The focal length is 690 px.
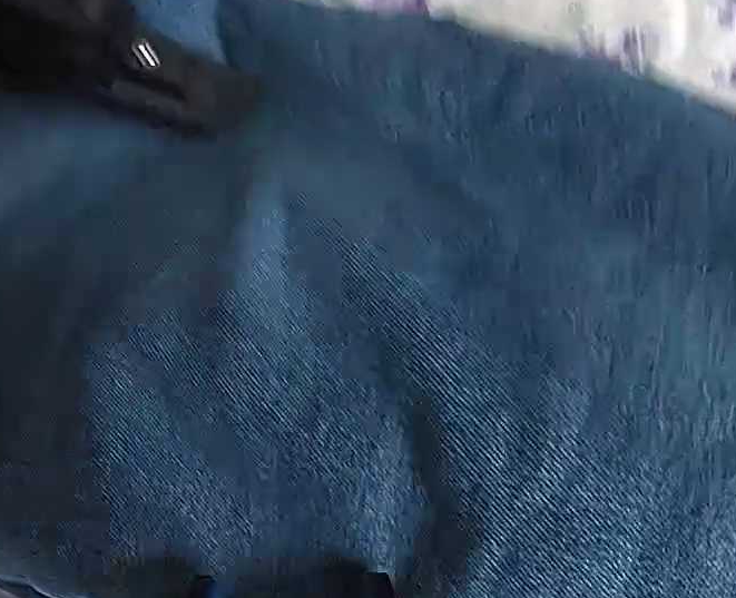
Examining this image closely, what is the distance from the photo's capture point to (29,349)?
147 millimetres

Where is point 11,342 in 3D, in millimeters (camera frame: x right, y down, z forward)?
(-85, 8, 149)

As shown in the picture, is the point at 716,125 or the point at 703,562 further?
the point at 716,125

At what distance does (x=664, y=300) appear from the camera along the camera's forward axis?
0.123 meters

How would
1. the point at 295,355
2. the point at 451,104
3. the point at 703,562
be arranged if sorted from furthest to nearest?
the point at 451,104
the point at 295,355
the point at 703,562

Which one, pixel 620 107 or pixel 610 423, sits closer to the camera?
pixel 610 423

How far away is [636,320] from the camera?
0.122m

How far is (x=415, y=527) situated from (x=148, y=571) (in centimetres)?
5.3

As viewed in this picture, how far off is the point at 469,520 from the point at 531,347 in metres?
0.033

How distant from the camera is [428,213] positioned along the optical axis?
139mm

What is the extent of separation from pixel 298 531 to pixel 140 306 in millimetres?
59

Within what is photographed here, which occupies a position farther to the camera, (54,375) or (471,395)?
(54,375)

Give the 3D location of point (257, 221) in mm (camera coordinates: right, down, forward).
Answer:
(-23, -17, 143)

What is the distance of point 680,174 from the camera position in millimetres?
133

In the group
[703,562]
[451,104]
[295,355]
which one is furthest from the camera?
[451,104]

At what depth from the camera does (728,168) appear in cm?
13.3

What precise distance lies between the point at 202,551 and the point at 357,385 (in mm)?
43

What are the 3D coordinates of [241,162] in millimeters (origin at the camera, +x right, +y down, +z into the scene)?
(-28, -32, 153)

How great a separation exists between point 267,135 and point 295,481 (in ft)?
0.261

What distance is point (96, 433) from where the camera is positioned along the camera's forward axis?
13.3cm

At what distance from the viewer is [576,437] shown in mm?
115

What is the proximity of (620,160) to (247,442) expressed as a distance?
3.78 inches

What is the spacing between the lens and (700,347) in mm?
118
